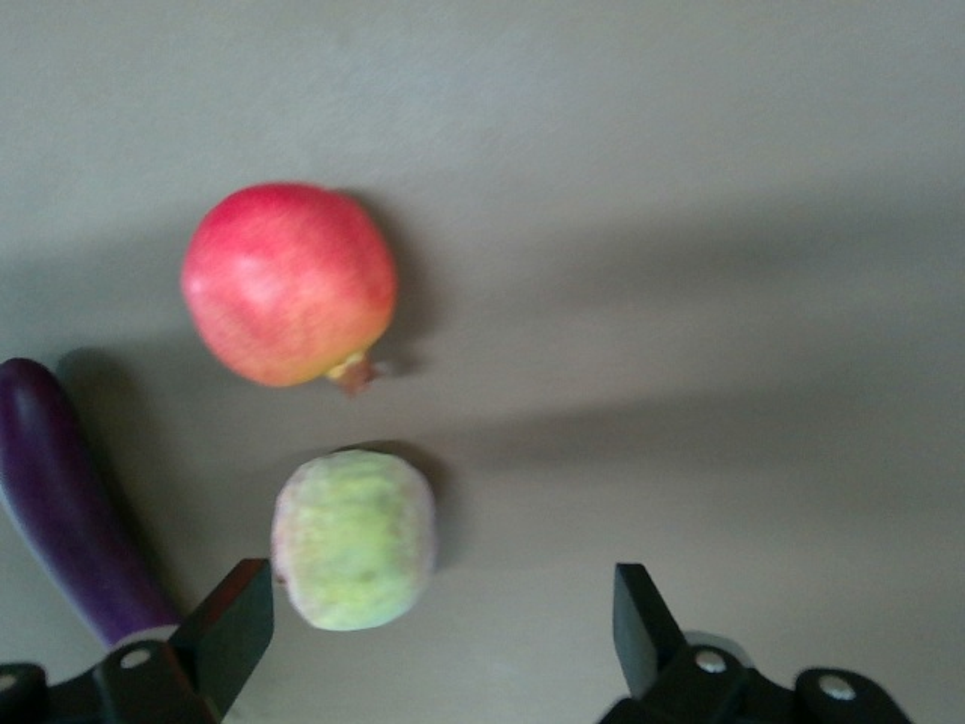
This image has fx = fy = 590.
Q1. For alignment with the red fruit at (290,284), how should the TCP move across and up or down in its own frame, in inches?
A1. Left 2.2 in and up 3.2 in

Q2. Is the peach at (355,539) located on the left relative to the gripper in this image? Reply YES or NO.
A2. YES

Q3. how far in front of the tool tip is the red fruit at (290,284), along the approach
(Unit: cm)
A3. 4.7 cm

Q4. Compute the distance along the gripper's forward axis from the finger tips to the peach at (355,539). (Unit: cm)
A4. 7.1 cm

